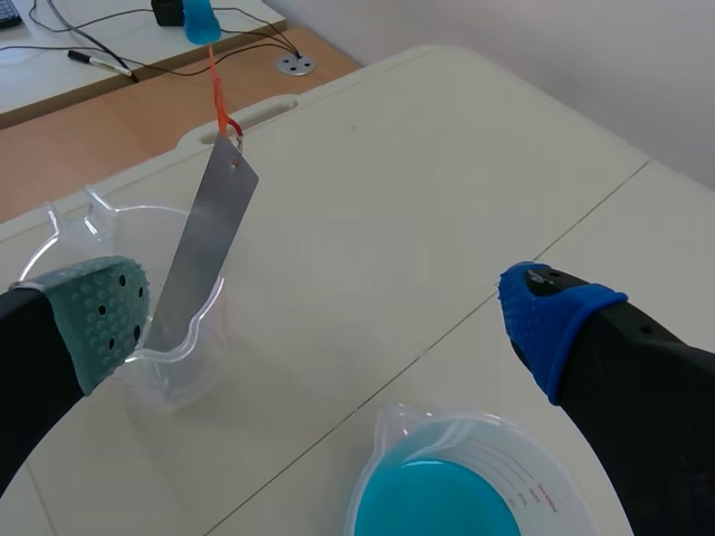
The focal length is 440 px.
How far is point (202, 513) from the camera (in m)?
0.220
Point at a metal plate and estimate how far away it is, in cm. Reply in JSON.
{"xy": [288, 64], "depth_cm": 82.9}
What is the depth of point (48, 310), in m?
0.081
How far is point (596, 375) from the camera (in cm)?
8.3
